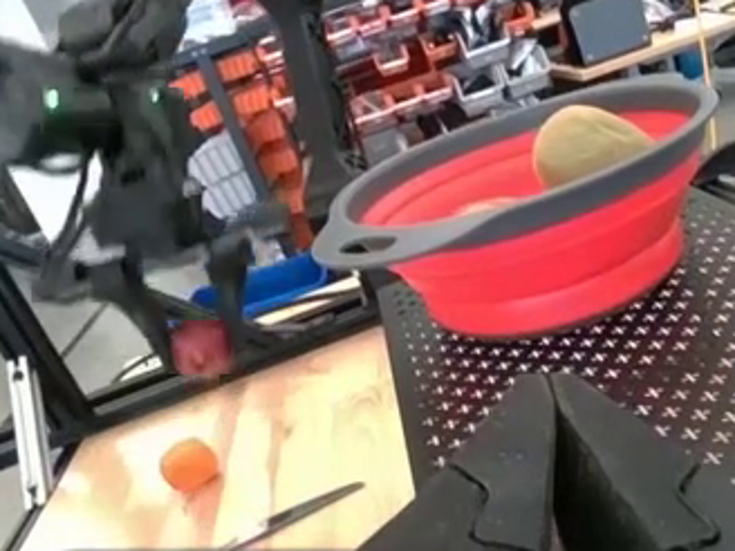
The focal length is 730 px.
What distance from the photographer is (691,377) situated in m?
0.267

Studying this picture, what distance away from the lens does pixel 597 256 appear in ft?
0.979

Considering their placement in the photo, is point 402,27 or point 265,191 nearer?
point 402,27

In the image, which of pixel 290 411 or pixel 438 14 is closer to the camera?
pixel 290 411

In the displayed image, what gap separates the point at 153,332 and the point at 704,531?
517 millimetres

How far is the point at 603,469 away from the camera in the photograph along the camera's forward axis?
0.235 ft

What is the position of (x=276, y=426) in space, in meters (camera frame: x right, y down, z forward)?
(-0.078, 0.136, 0.668)

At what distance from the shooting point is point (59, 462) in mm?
784

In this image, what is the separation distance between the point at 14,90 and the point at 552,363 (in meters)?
0.364

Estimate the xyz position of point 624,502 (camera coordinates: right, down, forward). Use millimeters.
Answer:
(24, 21, 65)

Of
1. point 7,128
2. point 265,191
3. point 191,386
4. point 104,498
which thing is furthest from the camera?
point 265,191

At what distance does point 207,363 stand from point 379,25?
195.0cm

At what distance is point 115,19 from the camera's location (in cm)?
52.9

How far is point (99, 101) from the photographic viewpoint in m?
0.506

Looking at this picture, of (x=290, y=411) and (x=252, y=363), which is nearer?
(x=290, y=411)

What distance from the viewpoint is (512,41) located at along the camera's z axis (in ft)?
7.421

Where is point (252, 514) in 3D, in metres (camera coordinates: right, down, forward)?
(-0.084, 0.179, 0.557)

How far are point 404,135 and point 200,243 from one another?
76.61 inches

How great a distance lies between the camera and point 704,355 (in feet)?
0.902

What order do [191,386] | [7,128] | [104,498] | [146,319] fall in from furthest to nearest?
[191,386]
[104,498]
[146,319]
[7,128]

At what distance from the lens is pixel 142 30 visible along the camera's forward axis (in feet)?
1.736

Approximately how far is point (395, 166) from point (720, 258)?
19.4cm

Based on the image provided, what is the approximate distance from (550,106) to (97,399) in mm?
631
